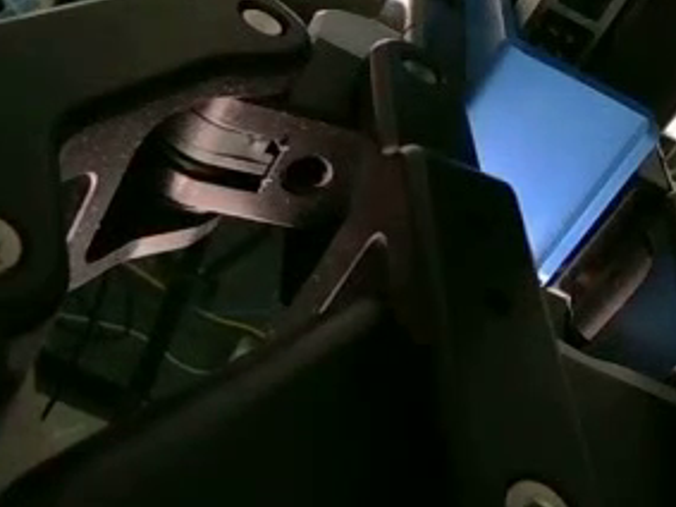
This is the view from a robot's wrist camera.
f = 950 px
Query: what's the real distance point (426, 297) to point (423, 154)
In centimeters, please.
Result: I'd say 1.9 centimeters.
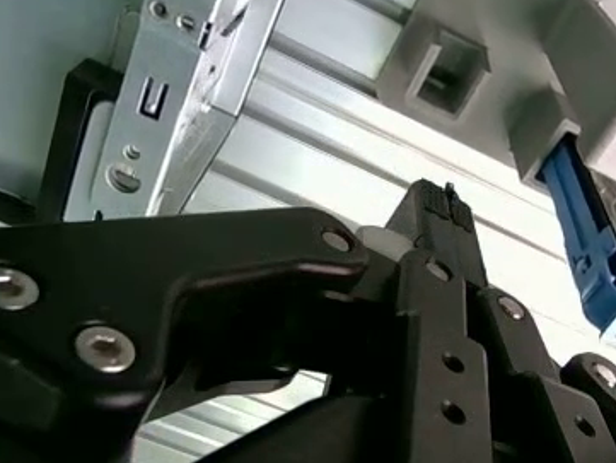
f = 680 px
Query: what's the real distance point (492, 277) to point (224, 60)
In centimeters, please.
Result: I'd say 19.8 centimeters.
